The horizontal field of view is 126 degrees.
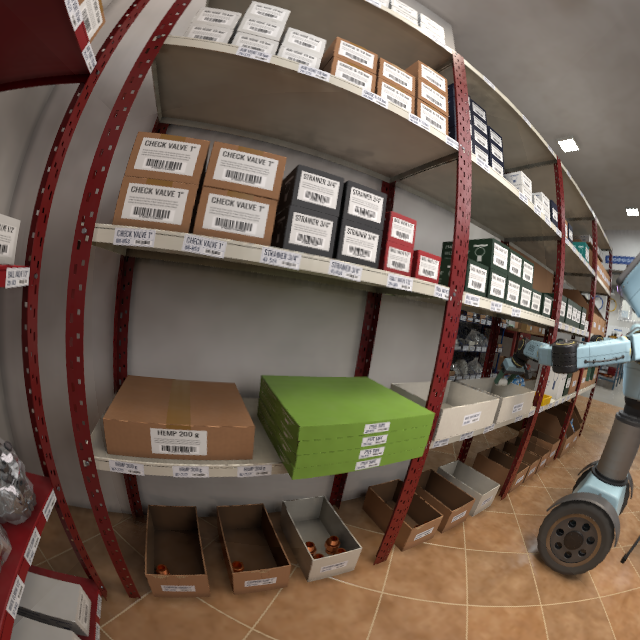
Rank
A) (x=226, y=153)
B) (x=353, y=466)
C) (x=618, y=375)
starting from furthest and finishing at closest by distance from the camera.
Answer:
(x=618, y=375)
(x=353, y=466)
(x=226, y=153)

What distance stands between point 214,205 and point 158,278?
0.409m

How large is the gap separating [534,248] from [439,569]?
1670mm

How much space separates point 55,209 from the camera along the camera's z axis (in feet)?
1.844

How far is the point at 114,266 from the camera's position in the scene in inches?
26.63

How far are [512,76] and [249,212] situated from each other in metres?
2.488

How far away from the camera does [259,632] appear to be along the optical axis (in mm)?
437

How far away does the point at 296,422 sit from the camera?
49.8cm

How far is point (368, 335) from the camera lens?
103.4cm

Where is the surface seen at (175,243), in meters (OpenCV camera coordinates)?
(-0.233, -0.123, 0.418)

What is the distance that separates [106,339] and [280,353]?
1.807 feet

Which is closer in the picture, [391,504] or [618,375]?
[391,504]

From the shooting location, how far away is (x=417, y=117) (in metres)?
0.575

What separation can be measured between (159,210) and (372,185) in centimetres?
79.2

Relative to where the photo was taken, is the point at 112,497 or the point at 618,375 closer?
the point at 112,497

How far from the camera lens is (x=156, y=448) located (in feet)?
1.490

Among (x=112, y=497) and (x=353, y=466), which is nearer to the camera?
(x=353, y=466)

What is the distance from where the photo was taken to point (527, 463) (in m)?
1.246

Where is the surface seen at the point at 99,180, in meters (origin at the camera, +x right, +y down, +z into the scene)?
(-0.361, -0.229, 0.341)

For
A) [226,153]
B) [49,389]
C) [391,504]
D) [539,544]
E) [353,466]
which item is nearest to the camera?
[226,153]

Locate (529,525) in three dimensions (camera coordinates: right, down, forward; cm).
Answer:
(98.3, 96.4, 86.7)

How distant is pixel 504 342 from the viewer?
14.860 ft

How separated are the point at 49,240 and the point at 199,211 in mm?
607
